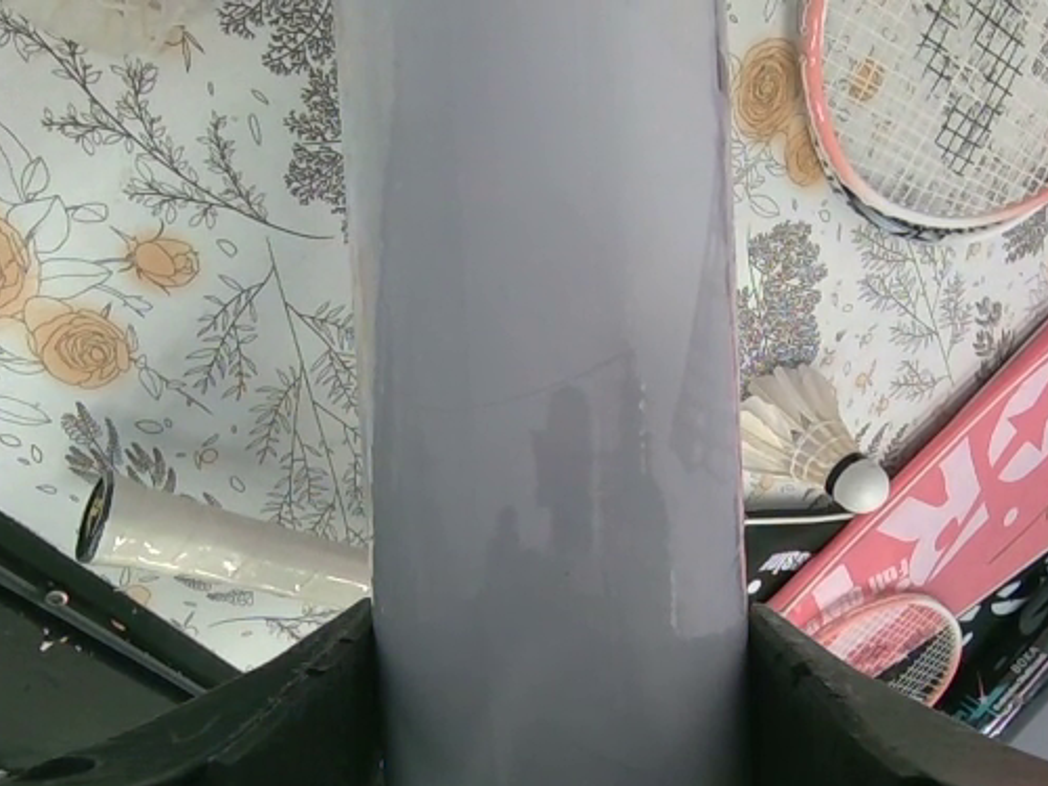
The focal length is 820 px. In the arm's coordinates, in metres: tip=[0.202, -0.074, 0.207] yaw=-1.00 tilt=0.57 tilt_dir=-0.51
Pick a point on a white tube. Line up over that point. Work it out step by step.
White tube: at (141, 529)
Spot straight below the gripper: (564, 616)
Gap right in the picture ≈ -0.071 m
Gap up in the picture ≈ -0.054 m, ignoring height (the point only appears above the landing spot because of the viewpoint)
Picture right, in the arm's axes = (cos(yaw), sin(yaw)) = (cos(-1.00), sin(-1.00)) = (0.540, -0.841)
Picture up, in the arm's axes = (-sin(yaw), cos(yaw)) = (0.841, 0.540)
Move = gap right × picture right + gap up × picture up = -0.071 × (0.540, -0.841) + (-0.054) × (0.841, 0.540) = (-0.084, 0.031) m
New position = tip + move = (0.202, -0.074) + (-0.084, 0.031) = (0.118, -0.043) m
Distance to move = √((-0.084)² + 0.031²) = 0.090 m
Lined up already (within 0.02 m)? 0.090 ≥ 0.02, so no
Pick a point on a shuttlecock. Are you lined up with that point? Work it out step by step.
Shuttlecock: at (793, 430)
Spot straight below the gripper: (564, 616)
Gap right in the picture ≈ 0.225 m
Gap up in the picture ≈ -0.102 m, ignoring height (the point only appears above the landing spot because of the viewpoint)
Picture right, in the arm's axes = (cos(yaw), sin(yaw)) = (cos(-1.00), sin(-1.00)) = (0.540, -0.841)
Picture up, in the arm's axes = (-sin(yaw), cos(yaw)) = (0.841, 0.540)
Move = gap right × picture right + gap up × picture up = 0.225 × (0.540, -0.841) + (-0.102) × (0.841, 0.540) = (0.036, -0.244) m
New position = tip + move = (0.202, -0.074) + (0.036, -0.244) = (0.238, -0.318) m
Distance to move = √(0.036² + (-0.244)²) = 0.247 m
Lined up (within 0.02 m)? 0.247 ≥ 0.02, so no
